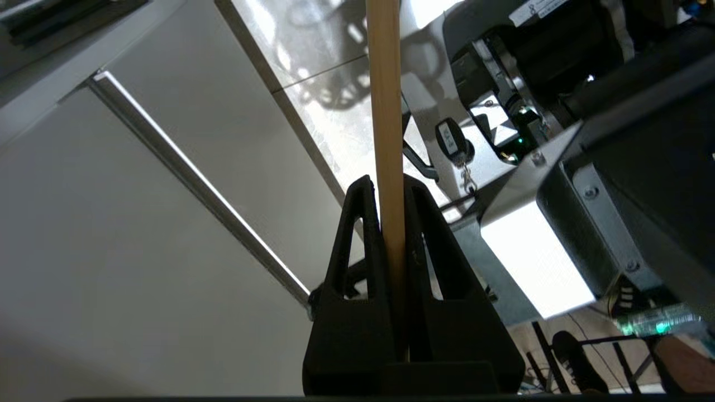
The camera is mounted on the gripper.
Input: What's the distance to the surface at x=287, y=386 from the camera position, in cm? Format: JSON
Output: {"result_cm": 47.7}
